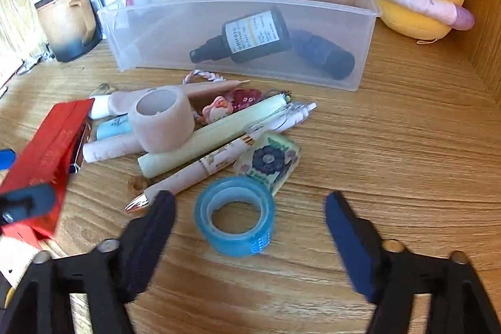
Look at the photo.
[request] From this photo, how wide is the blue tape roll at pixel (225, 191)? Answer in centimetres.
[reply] roughly 3.8 cm
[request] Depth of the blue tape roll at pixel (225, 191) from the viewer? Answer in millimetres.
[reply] Its depth is about 125 mm.
